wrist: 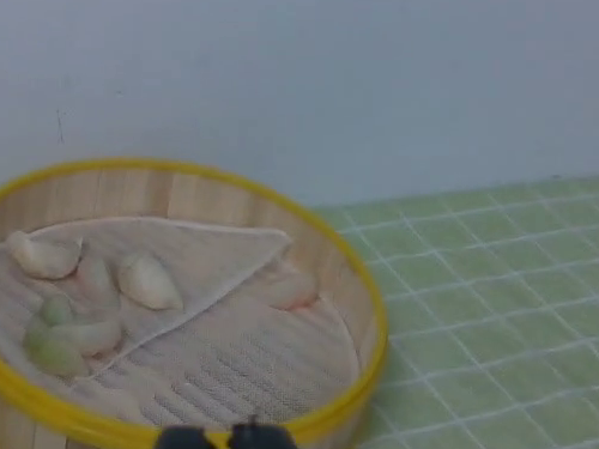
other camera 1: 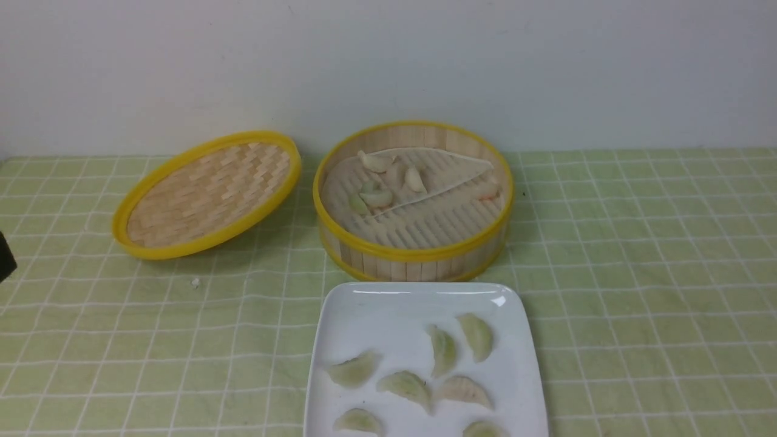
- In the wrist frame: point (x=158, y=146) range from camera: 744 mm
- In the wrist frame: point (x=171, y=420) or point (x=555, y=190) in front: Point (x=171, y=420)
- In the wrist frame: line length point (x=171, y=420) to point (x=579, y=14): 485 mm
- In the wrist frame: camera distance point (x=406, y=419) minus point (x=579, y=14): -195 mm
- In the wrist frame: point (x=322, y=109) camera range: 797 mm
